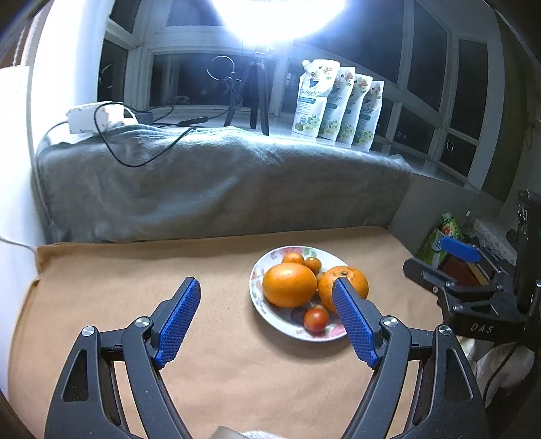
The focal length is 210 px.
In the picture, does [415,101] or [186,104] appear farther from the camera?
[415,101]

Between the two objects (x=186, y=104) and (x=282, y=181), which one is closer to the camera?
(x=282, y=181)

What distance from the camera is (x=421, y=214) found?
1.814ft

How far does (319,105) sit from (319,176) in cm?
23.0

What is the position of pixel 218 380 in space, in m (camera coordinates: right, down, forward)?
(-0.054, 0.179, 0.184)

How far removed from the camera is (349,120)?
1.645 ft

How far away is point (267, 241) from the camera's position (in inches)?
15.26

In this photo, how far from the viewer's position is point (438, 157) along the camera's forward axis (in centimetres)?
138.3

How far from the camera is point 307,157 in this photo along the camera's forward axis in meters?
0.336

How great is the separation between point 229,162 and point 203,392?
0.311 m

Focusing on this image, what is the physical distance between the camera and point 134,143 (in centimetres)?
24.1

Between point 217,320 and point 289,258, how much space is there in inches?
5.57

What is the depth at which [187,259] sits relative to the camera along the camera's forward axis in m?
0.332

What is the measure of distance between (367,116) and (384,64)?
0.971m

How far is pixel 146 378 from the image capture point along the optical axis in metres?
0.044

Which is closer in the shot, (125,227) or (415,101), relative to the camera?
(125,227)

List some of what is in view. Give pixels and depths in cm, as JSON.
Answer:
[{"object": "tan cloth", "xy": [101, 297], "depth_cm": 22.9}, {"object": "red tomato", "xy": [315, 319], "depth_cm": 23.1}]

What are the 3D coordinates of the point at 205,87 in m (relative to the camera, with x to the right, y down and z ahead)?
(-0.304, -0.687, 0.847)
